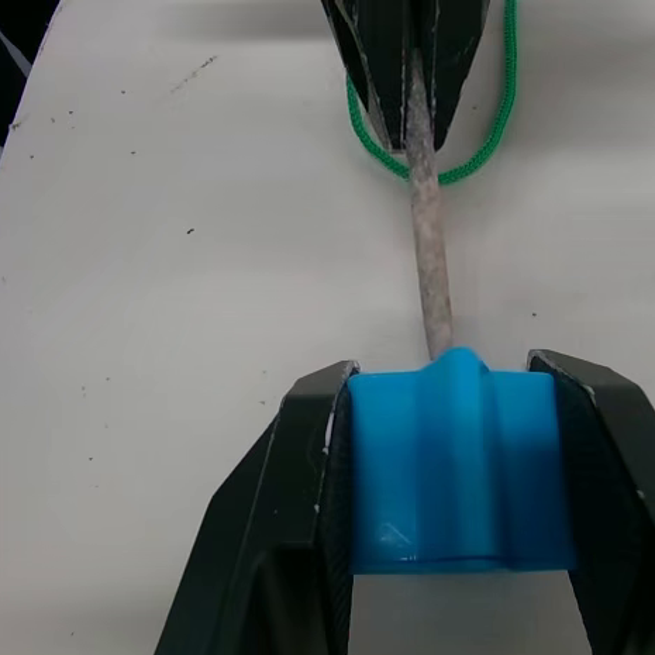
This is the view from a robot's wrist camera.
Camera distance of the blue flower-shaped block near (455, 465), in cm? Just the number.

7.3

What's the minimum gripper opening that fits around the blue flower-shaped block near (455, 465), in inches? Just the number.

1.2

